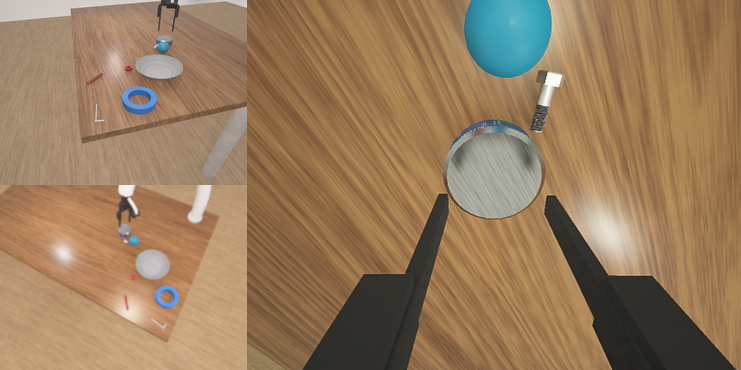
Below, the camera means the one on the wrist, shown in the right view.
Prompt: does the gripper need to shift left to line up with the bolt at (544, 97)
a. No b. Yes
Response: a

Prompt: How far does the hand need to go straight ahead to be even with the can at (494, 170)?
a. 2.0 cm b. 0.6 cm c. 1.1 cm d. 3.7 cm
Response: d

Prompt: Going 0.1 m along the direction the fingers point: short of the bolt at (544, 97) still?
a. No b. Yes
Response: a

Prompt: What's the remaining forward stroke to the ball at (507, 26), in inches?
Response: 0.4 in

